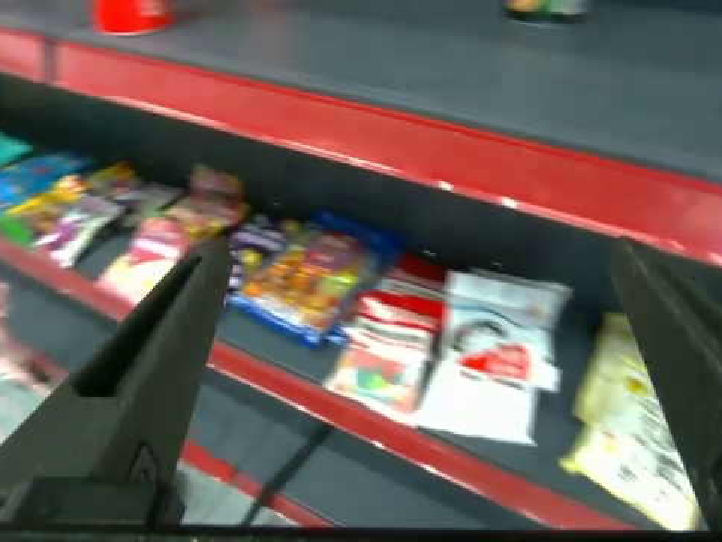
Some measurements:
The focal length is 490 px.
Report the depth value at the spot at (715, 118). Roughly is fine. 31 cm
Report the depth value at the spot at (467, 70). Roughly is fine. 37 cm
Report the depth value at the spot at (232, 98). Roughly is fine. 38 cm
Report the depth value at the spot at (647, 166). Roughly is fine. 27 cm
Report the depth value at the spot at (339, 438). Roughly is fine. 104 cm
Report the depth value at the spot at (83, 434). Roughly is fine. 7 cm
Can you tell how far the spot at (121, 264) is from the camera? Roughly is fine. 84 cm
